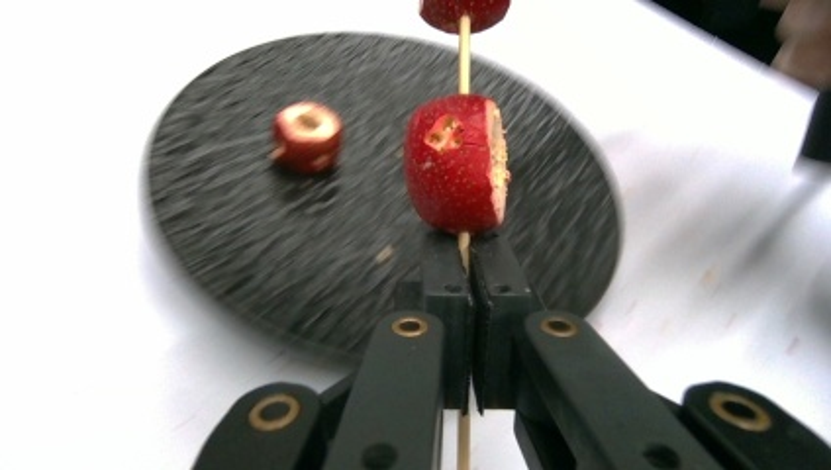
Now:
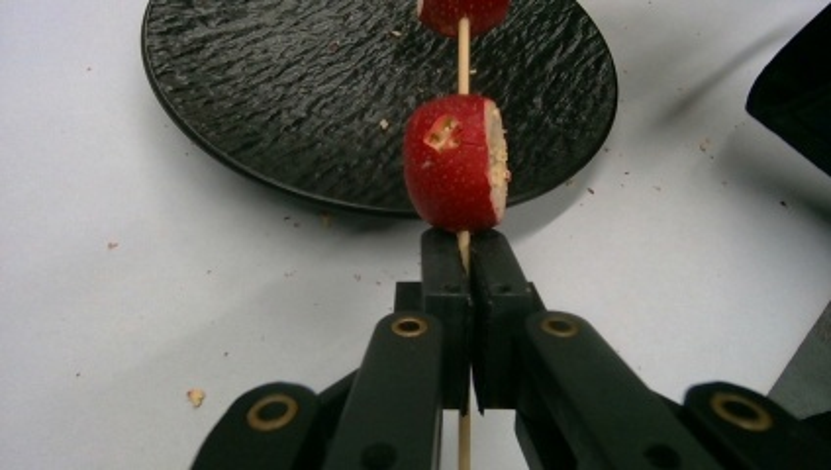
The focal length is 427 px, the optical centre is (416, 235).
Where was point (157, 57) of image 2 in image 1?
[158, 181]
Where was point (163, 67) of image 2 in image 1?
[164, 191]
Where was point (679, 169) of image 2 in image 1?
[684, 301]
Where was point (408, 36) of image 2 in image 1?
hidden
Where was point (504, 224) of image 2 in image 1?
hidden
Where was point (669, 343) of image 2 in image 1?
out of view
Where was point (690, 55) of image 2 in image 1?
[688, 175]
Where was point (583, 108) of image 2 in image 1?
[587, 241]
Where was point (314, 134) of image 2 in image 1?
[313, 264]
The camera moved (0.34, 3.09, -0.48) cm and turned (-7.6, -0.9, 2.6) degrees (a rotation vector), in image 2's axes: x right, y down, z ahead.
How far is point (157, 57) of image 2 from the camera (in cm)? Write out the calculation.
In image 1: (158, 181)
Lens distortion: small
Without the rotation = (158, 181) rotated by (7.6, 0.9, -2.6) degrees = (158, 135)
Shift in y = 135 - 57 = 78 px
Pixels from centre = 135 - 235 = -100 px
Depth = (focal length * move down - pixels from centre * move ahead) / shift = (427 * 3.09 - (-100) * (-0.48)) / 78 = (1319.43 - 48) / 78 = 1271.43 / 78 = 16.3 cm
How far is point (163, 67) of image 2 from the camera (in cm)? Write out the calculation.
In image 1: (164, 191)
Lens distortion: small
Without the rotation = (164, 191) rotated by (7.6, 0.9, -2.6) degrees = (165, 145)
Shift in y = 145 - 67 = 78 px
Pixels from centre = 145 - 235 = -90 px
Depth = (focal length * move down - pixels from centre * move ahead) / shift = (427 * 3.09 - (-90) * (-0.48)) / 78 = (1319.43 - 43.2) / 78 = 1276.23 / 78 = 16.4 cm
